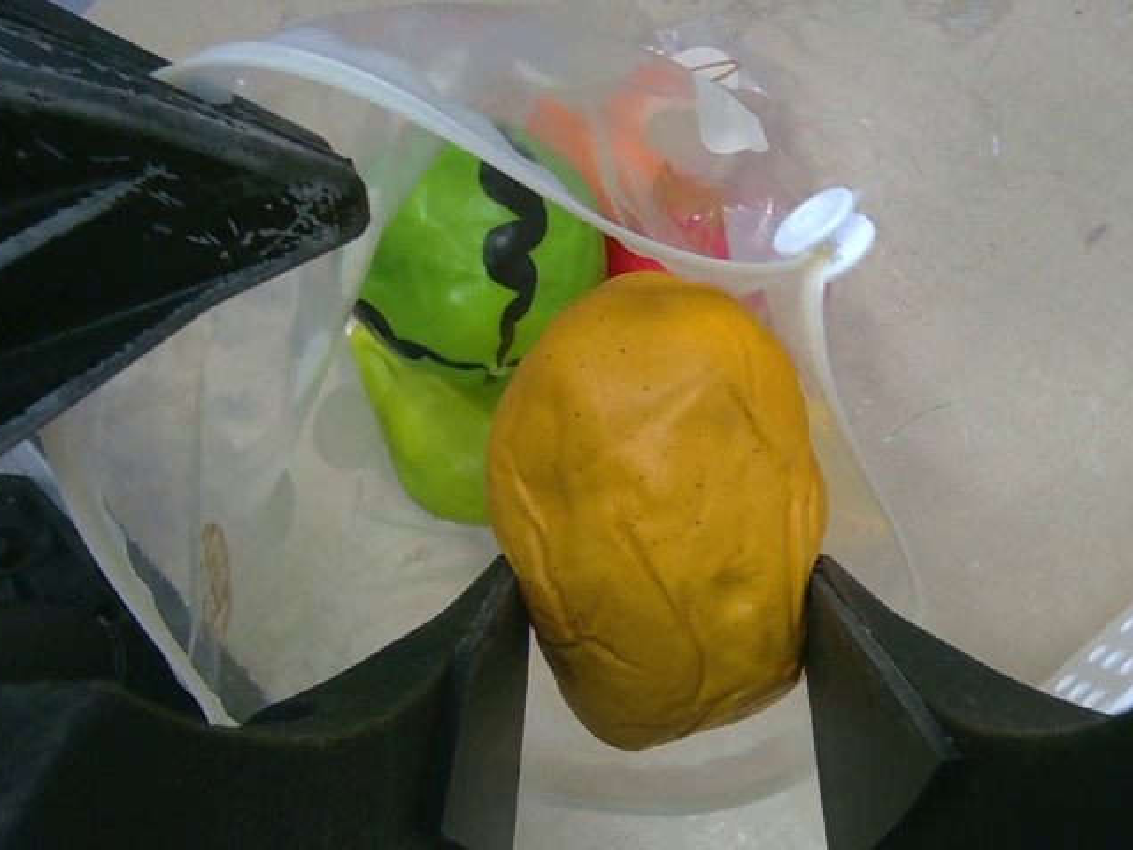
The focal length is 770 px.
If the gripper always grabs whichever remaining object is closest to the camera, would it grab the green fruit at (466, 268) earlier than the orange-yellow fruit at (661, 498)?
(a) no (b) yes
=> a
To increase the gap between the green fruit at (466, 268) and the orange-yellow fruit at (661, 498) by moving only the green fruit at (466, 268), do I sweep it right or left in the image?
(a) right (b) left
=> b
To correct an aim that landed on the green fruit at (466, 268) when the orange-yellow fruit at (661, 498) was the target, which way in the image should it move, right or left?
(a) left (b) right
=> b
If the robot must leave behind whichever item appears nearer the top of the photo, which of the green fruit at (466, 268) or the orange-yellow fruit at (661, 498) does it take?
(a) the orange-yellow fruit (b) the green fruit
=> a
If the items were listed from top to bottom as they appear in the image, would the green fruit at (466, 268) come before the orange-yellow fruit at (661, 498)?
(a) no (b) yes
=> b
